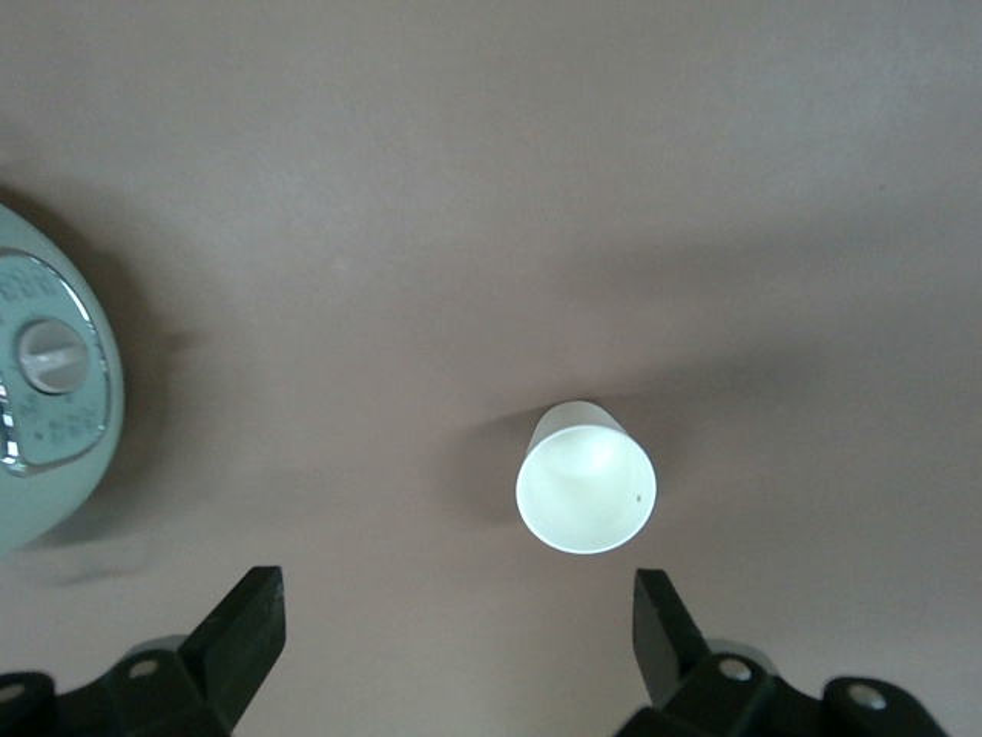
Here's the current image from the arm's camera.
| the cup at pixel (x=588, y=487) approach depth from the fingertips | 0.23 metres |
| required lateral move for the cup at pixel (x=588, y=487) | right |
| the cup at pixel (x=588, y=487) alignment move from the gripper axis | 0.07 metres right, 0.03 metres down |
